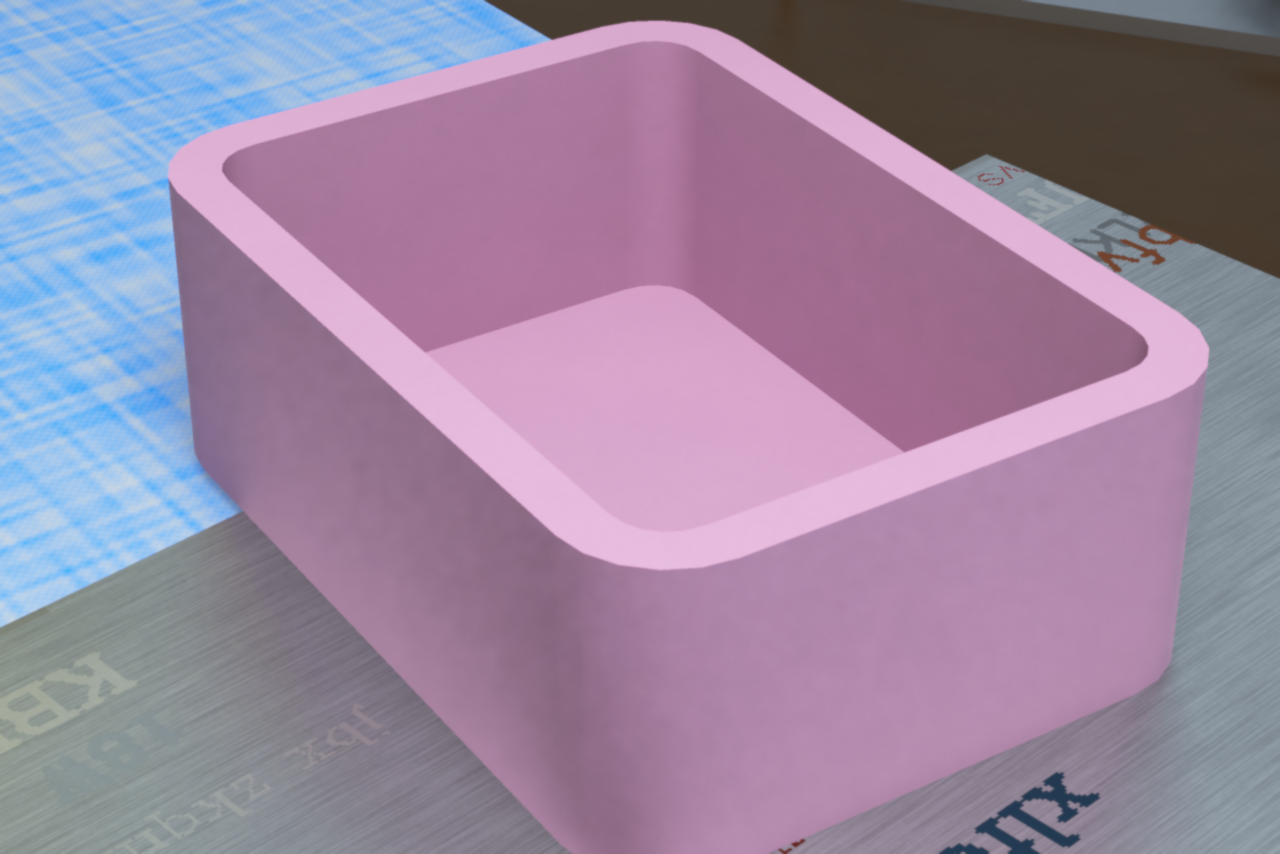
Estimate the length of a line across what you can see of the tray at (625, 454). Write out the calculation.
Physical size ≈ 13.5 cm
Opposite edges: (278, 547), (1174, 310)
Apparent size = √((1174 − 278)² + (547 − 310)²) = 927 px
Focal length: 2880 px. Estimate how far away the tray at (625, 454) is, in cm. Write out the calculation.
Depth = focal length × physical size / apparent size = 2880 × 13.5 / 927 = 41.9 cm
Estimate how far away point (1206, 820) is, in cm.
37.6
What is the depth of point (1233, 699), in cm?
39.8
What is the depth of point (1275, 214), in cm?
190.4
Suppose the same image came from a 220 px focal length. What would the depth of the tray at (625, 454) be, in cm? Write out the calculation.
Depth = focal length × physical size / apparent size = 220 × 13.5 / 927 = 3.2 cm
